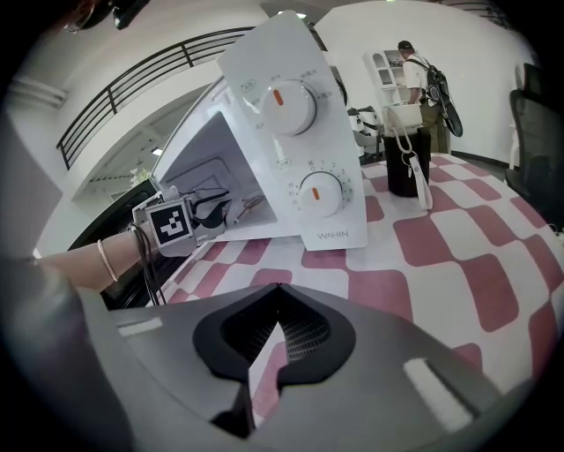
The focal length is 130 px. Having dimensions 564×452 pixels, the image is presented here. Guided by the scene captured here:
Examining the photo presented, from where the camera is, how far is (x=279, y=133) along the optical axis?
86mm

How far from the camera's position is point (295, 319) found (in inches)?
3.27

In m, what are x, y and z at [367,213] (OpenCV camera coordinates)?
(0.152, -0.017, 0.214)

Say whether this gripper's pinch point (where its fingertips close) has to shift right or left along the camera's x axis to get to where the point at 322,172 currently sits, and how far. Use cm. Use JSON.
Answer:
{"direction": "right", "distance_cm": 4.2}

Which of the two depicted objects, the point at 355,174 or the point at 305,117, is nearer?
the point at 305,117

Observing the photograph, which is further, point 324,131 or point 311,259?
point 311,259

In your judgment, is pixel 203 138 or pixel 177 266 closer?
pixel 203 138

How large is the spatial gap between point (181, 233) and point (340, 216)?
8.13 inches

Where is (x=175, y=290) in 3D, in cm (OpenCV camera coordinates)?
(-26.1, 16.6, 25.7)

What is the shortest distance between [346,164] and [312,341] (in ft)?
0.43

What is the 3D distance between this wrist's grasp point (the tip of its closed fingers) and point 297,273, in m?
0.08

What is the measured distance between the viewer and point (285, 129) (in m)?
0.08

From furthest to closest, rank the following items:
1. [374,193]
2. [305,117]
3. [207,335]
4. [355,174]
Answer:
[374,193] → [355,174] → [305,117] → [207,335]

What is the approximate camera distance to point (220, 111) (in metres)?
0.12

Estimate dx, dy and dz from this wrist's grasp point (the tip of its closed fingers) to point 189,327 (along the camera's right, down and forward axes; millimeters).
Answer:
(-37, -3, -60)

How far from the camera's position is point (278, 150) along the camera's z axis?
0.360 ft

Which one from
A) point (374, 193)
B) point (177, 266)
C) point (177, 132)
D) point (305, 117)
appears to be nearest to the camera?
point (305, 117)

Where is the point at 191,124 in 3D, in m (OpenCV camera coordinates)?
(-0.127, -0.138, 0.142)

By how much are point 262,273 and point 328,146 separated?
0.642 feet

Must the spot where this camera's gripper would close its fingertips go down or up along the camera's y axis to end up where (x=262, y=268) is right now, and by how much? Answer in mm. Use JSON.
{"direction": "down", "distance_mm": 24}

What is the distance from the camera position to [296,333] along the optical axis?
0.08 meters

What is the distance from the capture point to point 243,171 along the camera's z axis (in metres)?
0.47

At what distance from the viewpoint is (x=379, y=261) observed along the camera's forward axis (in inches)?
5.55

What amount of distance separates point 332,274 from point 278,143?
0.520 ft

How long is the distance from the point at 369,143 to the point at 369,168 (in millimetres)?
1786

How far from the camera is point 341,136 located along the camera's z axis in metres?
0.09

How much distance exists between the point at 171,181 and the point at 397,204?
1.695 feet
